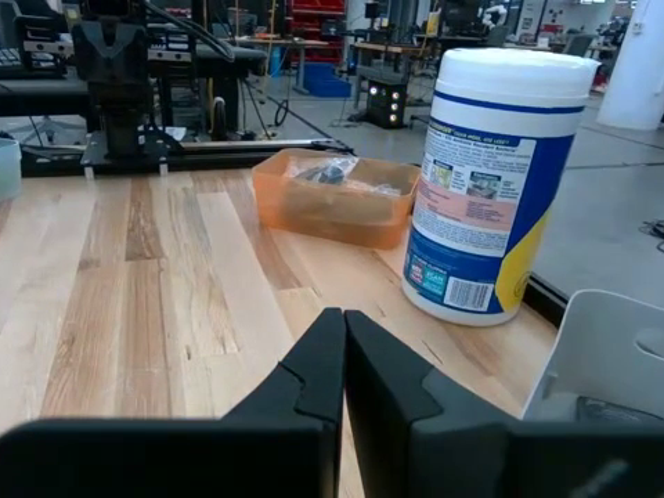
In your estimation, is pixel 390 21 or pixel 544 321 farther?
pixel 390 21

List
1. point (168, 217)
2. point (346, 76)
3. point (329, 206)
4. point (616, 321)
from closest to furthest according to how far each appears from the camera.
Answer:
point (616, 321), point (329, 206), point (168, 217), point (346, 76)

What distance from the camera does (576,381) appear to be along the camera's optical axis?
1.050 feet

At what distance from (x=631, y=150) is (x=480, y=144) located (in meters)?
5.821

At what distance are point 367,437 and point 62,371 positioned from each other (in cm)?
29.6

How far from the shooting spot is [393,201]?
477 millimetres

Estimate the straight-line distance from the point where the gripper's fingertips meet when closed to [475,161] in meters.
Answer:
0.259

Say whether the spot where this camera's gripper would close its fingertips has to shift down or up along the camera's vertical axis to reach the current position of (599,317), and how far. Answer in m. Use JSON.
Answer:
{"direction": "down", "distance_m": 0.025}

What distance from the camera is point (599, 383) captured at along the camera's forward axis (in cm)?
31.4

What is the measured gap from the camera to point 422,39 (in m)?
4.841

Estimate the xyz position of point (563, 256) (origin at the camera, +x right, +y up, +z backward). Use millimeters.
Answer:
(1317, -44, -2659)

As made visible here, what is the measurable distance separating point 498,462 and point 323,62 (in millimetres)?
5683

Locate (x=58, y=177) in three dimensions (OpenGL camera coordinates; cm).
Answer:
(-40.6, 10.6, -64.0)

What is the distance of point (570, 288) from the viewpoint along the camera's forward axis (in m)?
2.335

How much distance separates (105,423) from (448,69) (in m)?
0.354

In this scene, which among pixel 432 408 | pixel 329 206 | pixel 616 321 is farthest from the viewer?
pixel 329 206

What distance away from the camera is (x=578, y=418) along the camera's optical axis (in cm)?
30.5

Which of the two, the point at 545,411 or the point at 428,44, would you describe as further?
the point at 428,44

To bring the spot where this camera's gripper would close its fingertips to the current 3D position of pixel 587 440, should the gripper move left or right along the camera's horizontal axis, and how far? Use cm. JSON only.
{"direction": "right", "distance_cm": 1.7}

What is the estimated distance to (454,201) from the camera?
1.155 ft

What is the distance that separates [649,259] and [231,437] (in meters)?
3.234

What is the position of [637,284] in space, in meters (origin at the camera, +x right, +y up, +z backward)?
(1.577, -0.184, -2.436)

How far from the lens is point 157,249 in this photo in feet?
1.531

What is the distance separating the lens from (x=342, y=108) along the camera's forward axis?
531.5 cm

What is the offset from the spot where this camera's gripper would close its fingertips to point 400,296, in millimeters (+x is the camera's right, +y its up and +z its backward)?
(60, -26, -318)

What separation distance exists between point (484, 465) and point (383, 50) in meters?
5.213

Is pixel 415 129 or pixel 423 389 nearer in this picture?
pixel 423 389
